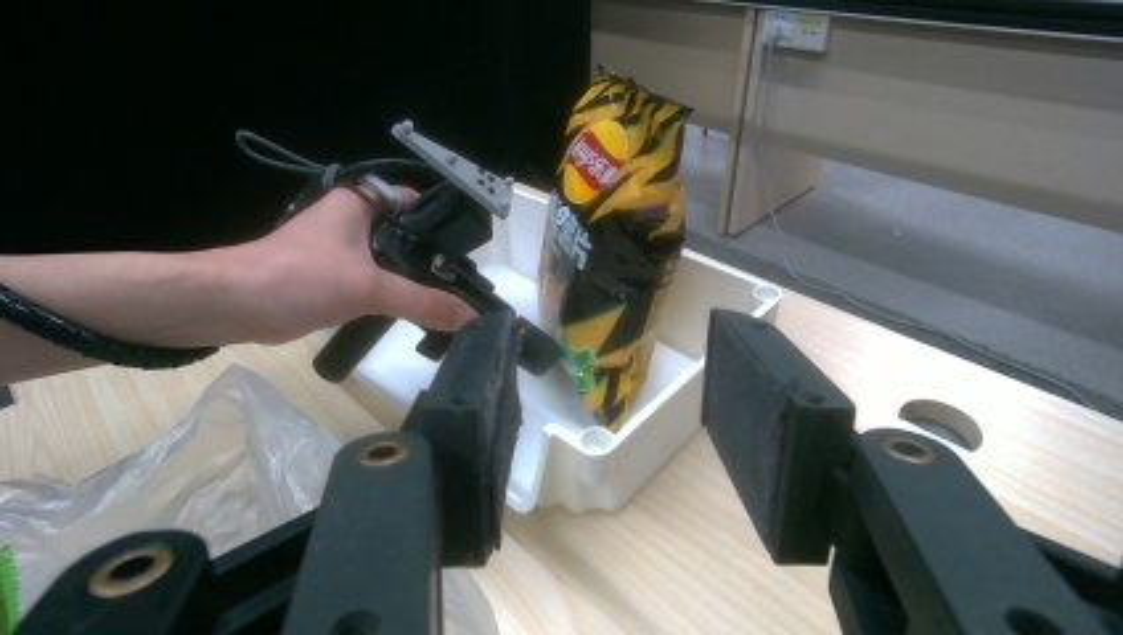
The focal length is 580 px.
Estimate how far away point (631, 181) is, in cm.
32.1
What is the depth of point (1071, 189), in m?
1.24
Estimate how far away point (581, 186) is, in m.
0.34
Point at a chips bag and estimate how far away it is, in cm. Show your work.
Pixel: (613, 239)
Edges: (580, 393), (645, 90)
Apparent size = sqrt((645 - 580)^2 + (393 - 90)^2) = 310 px
Real size ≈ 19.2 cm
Depth = focal length * real size / apparent size = 580 * 19.2 / 310 = 35.9 cm
